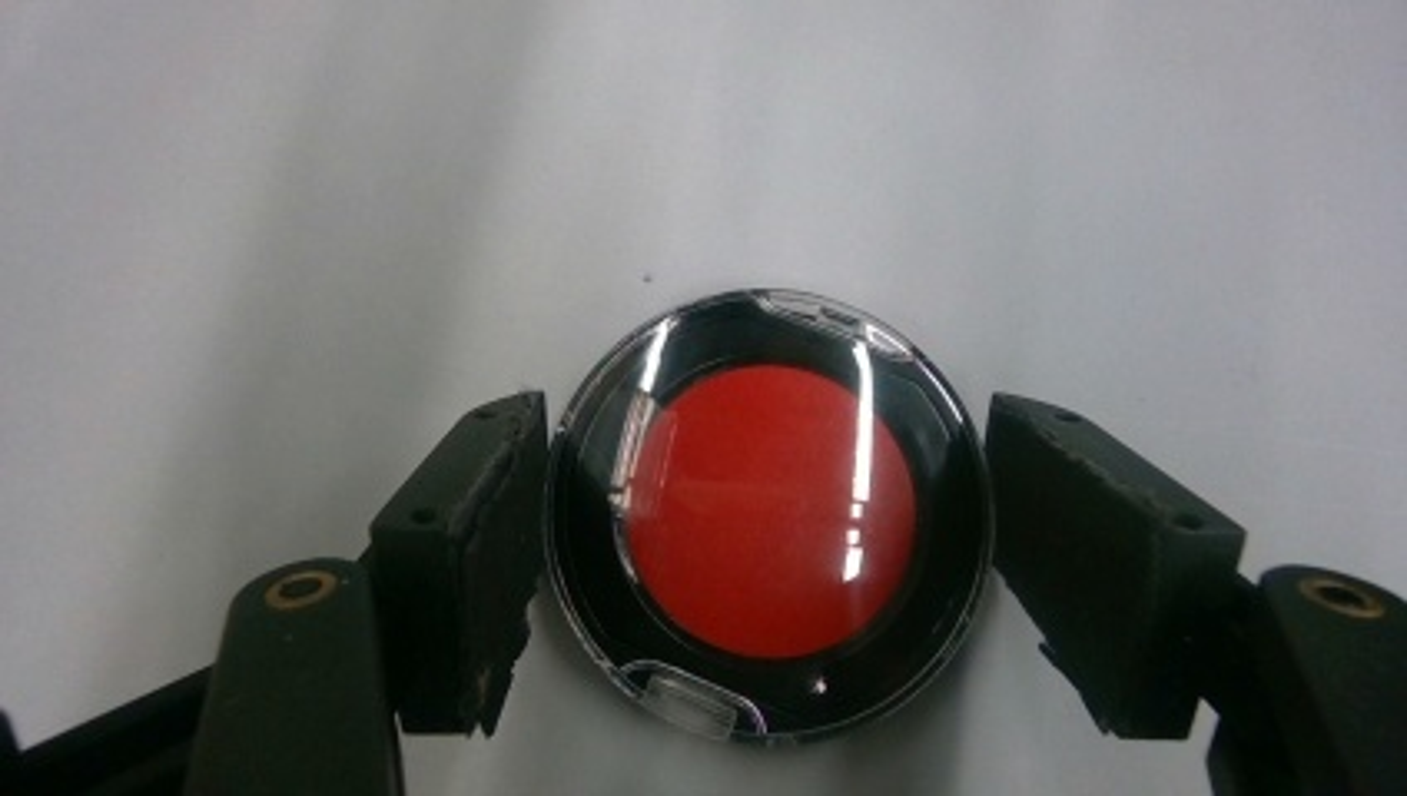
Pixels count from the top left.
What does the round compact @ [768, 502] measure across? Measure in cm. 5.3
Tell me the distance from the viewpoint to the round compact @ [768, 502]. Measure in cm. 8.8
